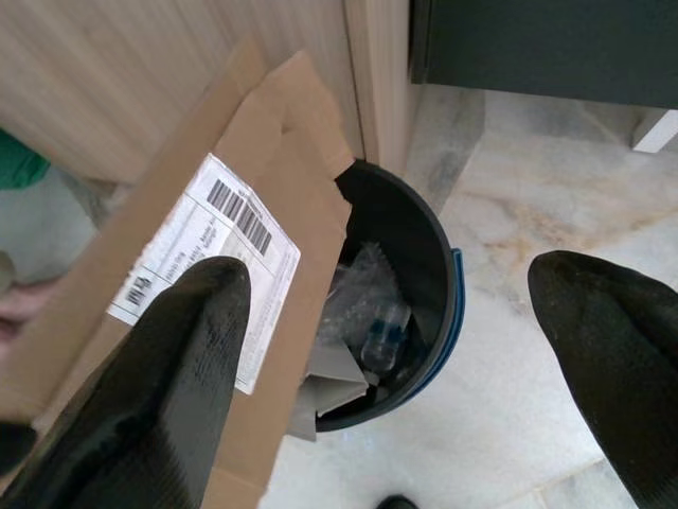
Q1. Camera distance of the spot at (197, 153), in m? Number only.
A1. 0.219

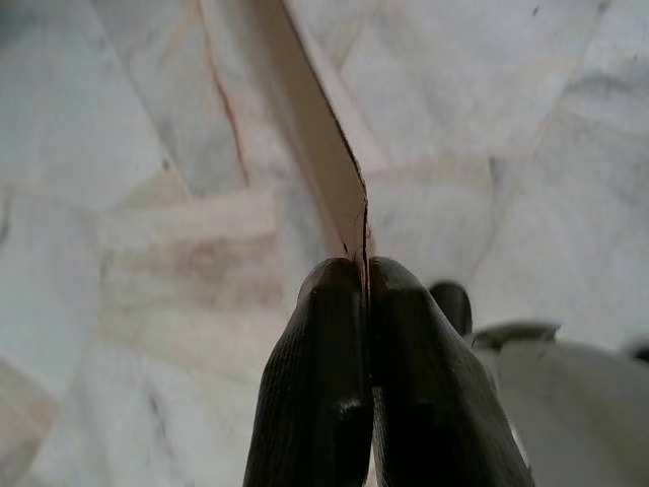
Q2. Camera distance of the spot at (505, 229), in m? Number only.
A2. 0.628

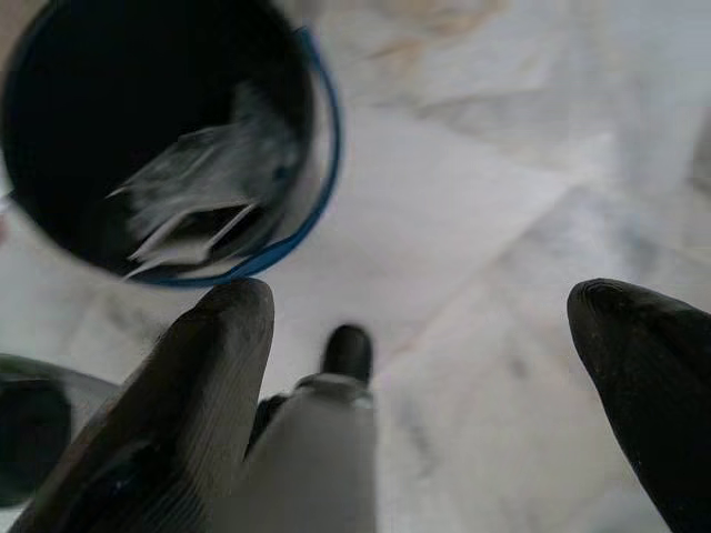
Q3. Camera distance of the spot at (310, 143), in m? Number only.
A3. 0.387

